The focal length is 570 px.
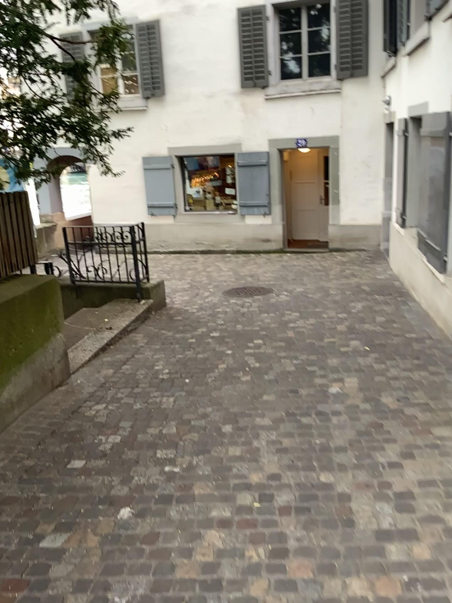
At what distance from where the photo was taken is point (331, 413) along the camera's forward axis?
3.74 meters

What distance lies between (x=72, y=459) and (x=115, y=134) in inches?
91.4

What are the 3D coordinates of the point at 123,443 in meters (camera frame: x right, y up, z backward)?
(-0.64, -0.89, -3.59)

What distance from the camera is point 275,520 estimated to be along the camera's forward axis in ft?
8.71

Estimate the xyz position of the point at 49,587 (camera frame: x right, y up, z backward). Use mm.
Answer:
(-718, -1157, -2346)

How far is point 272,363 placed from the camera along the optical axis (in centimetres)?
490

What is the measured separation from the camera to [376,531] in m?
2.52

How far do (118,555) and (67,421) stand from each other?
160cm

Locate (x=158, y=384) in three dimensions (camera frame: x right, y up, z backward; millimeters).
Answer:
(-547, -669, -4601)

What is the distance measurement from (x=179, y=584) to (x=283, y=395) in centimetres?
200

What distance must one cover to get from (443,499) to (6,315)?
2.90m

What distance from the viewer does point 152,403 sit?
4.21m

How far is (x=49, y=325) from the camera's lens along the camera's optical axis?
455 centimetres

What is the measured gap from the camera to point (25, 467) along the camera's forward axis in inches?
133

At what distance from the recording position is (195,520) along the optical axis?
271 cm

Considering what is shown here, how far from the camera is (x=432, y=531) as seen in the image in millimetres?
2483

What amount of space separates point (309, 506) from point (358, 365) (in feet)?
6.51
